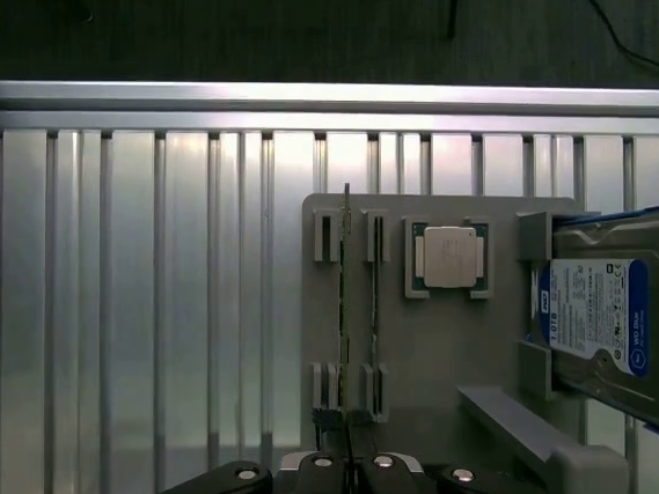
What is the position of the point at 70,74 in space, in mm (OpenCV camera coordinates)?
(-664, -442, 1151)

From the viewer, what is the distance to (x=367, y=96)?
0.347 m

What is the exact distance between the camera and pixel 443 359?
13.19 inches

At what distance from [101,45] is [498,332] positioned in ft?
4.057

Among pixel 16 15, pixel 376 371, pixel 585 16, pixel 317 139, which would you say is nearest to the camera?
pixel 376 371

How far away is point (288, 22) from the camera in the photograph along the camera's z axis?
120.2 centimetres

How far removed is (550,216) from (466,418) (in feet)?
0.514

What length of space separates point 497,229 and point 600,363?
119 mm

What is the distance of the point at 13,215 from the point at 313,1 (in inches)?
43.31

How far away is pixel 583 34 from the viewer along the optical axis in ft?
4.147

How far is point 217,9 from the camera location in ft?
3.907

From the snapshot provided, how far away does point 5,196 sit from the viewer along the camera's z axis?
32.8cm

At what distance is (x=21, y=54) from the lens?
1.147 m

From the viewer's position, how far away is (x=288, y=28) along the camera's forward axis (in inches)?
47.29

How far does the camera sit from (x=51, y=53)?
115.2 centimetres

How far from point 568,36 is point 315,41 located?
2.280ft

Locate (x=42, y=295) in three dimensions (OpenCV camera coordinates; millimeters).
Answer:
(-211, 36, 327)

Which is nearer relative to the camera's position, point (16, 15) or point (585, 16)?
point (16, 15)

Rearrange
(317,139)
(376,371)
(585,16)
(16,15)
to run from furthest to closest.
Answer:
(585,16)
(16,15)
(317,139)
(376,371)

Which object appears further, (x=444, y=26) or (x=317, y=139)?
(x=444, y=26)

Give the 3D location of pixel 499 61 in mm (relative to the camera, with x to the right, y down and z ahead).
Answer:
(460, -500, 1239)

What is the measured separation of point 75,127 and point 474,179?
302 millimetres
